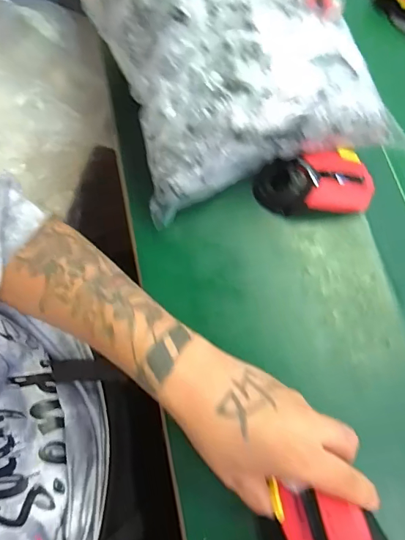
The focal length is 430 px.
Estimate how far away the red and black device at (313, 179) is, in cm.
46.1
